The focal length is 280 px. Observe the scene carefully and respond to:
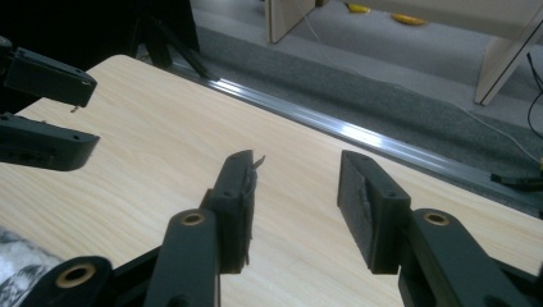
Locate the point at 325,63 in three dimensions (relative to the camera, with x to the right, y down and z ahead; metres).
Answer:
(0.308, -0.506, 1.560)

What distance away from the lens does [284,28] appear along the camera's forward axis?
5.599 feet

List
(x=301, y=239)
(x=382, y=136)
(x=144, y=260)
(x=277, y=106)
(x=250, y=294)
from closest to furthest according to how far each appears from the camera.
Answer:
(x=144, y=260)
(x=250, y=294)
(x=301, y=239)
(x=382, y=136)
(x=277, y=106)

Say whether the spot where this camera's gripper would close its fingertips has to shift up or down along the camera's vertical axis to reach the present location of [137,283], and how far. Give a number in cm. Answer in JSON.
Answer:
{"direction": "down", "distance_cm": 2.2}

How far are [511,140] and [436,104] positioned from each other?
0.334 meters

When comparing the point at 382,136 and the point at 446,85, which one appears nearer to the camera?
the point at 382,136

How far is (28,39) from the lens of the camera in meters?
0.976

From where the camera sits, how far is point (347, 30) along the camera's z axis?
5.822 feet

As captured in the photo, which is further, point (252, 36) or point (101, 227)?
point (252, 36)

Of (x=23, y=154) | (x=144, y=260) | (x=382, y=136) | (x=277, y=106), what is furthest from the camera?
(x=277, y=106)

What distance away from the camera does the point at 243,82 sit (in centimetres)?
148.3

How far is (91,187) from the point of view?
0.372 meters

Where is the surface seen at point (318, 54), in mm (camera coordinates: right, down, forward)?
(274, -575, 1612)

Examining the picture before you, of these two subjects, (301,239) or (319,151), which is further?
(319,151)

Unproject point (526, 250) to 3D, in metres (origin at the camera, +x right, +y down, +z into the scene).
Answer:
(0.281, 0.106, 0.304)

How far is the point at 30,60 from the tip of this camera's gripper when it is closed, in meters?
0.165

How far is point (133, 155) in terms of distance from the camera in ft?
1.324

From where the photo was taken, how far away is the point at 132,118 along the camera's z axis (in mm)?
452

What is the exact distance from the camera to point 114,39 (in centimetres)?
126.7

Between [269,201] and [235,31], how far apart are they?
1696 millimetres

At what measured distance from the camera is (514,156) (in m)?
1.136

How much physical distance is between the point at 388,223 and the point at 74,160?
15.4 cm

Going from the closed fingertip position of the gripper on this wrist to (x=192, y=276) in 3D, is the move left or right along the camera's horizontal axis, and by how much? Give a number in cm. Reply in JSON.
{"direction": "left", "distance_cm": 2.3}

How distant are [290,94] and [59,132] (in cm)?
132.6

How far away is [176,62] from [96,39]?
428mm

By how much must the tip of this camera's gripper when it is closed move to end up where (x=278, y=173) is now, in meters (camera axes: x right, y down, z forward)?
(0.001, 0.020, 0.265)

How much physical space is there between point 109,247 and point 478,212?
0.439 metres
